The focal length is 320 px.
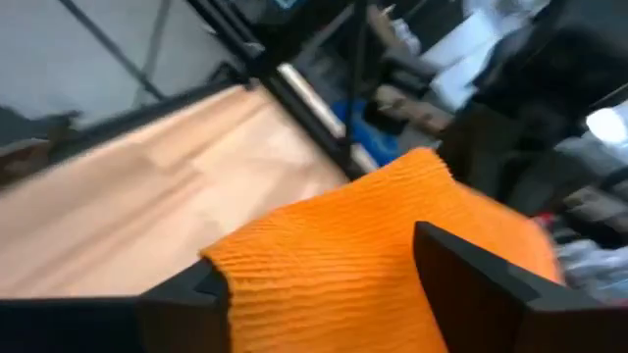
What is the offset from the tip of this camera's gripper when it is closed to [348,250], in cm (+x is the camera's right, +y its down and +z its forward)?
(-0.1, 0.3, -1.6)

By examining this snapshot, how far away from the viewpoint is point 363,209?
104 mm

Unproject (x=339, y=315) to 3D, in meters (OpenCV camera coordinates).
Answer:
(0.006, 0.036, 0.083)

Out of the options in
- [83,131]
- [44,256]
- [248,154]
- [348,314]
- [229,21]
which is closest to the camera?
[348,314]

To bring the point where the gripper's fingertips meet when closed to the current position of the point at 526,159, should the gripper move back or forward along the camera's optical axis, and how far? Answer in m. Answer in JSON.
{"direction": "forward", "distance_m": 0.058}

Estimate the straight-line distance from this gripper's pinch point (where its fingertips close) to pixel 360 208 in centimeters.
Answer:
1.1

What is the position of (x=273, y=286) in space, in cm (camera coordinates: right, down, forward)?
(-1.1, 2.6, 7.7)

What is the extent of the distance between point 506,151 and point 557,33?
0.06 m

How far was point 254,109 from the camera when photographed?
491mm

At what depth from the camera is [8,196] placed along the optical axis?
0.643 feet

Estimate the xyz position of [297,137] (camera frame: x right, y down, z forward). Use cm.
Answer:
(-3.2, -7.0, 54.7)

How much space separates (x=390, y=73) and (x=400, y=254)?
0.430 ft

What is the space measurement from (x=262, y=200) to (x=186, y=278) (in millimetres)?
325

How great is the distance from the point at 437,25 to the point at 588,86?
3.87m

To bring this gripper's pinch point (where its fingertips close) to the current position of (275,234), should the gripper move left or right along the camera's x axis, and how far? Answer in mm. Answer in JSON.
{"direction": "left", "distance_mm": 22}

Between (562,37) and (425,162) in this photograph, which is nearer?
(425,162)

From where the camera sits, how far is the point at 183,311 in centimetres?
4.6

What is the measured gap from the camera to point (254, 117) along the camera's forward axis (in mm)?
478

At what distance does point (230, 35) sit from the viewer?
1.730 feet

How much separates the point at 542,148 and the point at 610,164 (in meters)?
0.04

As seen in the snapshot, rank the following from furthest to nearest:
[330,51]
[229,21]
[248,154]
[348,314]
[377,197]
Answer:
[330,51]
[229,21]
[248,154]
[377,197]
[348,314]

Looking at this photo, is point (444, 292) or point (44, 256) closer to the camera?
point (444, 292)

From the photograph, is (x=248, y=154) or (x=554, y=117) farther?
(x=248, y=154)

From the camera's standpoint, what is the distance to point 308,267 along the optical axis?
84 millimetres

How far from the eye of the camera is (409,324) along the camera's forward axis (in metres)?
0.09

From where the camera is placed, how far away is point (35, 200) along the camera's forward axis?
20.6cm

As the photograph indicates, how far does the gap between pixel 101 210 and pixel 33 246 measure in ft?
0.16
